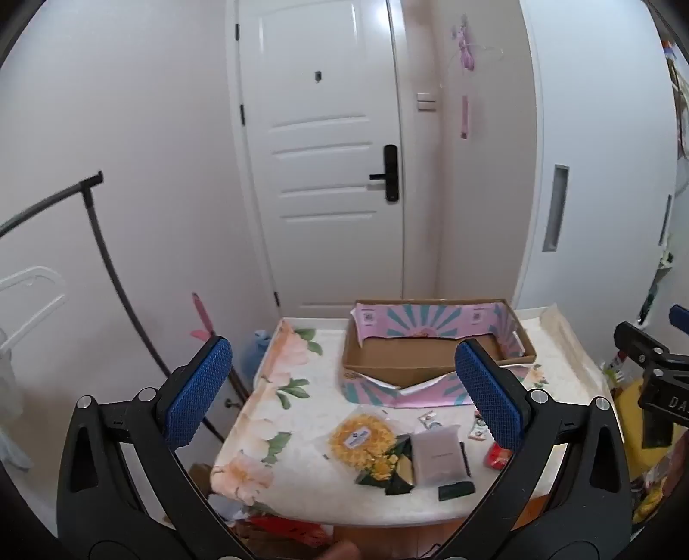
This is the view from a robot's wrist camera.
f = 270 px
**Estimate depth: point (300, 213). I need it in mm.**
1325 millimeters.

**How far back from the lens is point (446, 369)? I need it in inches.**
13 inches.

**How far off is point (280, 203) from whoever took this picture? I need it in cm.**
131 centimeters.

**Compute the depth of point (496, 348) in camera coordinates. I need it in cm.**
47 centimeters.

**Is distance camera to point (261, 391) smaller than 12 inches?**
No.

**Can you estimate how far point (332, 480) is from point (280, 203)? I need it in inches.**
49 inches.

